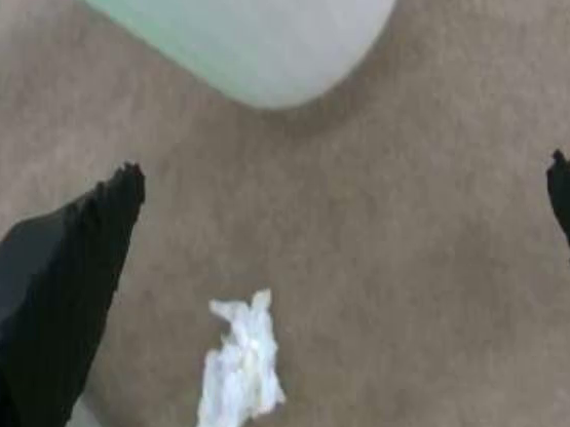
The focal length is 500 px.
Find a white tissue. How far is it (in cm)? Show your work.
Position in the image: (243, 390)
Endpoints: (205, 365), (274, 372)
Span in pixels = sqrt((274 - 205)^2 + (372 - 365)^2) = 69 px
Physical span: about 6.1 cm
Distance = focal length * physical span / span in pixels = 500 * 6.1 / 69 = 44.2 cm
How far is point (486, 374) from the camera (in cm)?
39.3
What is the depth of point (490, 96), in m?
0.455
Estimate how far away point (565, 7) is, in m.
0.465
